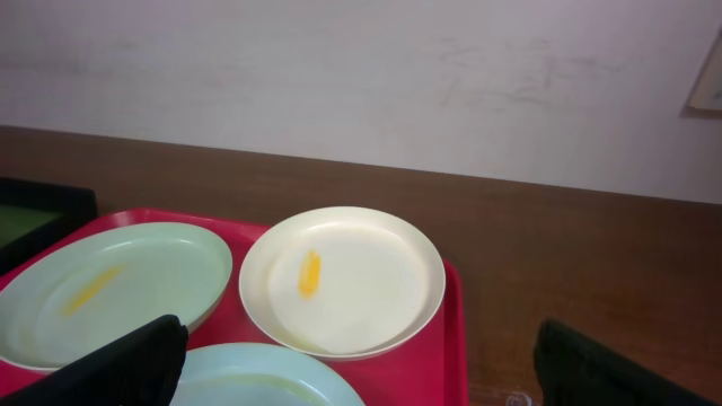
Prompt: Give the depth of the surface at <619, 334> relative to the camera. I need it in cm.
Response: Roughly 32.2 cm.

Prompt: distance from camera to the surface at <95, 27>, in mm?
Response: The camera is 616 mm from the surface at <95, 27>.

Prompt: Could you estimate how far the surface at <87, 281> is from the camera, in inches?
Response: It's about 13.7 in away.

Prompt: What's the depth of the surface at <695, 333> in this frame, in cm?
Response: 32.7 cm.

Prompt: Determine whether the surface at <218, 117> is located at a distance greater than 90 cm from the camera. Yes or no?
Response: No.

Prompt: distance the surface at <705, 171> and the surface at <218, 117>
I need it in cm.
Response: Approximately 78.2 cm.

